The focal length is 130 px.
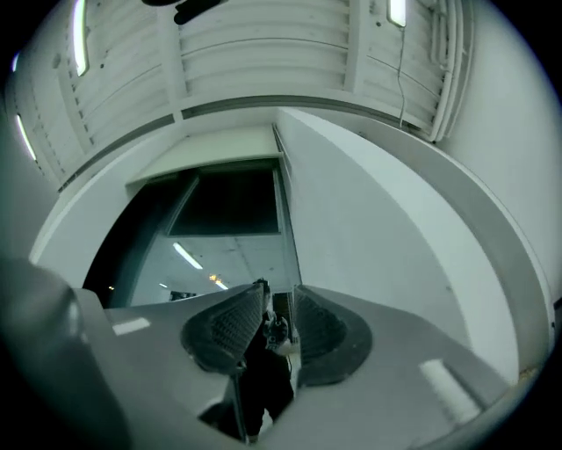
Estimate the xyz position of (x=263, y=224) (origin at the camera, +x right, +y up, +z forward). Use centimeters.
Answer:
(-9.8, -1.3, 80.8)

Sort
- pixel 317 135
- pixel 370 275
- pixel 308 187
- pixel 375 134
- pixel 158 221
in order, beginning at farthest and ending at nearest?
pixel 375 134 → pixel 158 221 → pixel 308 187 → pixel 317 135 → pixel 370 275

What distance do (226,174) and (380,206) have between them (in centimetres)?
132.7

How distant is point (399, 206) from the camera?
7.0 centimetres

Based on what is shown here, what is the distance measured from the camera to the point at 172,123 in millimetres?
870

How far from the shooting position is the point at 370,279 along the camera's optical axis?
9.9 cm

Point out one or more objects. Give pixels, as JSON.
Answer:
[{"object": "pale window covering", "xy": [220, 146]}]

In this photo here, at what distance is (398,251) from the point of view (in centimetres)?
7.1

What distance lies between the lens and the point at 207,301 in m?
0.064

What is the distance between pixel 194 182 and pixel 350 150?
50.61 inches

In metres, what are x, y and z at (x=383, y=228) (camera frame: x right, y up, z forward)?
(0.079, -0.004, 0.086)

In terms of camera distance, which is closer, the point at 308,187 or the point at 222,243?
the point at 308,187

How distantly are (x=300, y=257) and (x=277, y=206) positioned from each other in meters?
0.591

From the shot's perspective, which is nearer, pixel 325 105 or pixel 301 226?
pixel 301 226

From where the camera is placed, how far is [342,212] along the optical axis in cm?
14.7

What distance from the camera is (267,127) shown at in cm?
83.8

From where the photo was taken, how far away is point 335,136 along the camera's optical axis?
17.0 cm

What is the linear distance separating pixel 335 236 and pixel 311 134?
19.3 cm
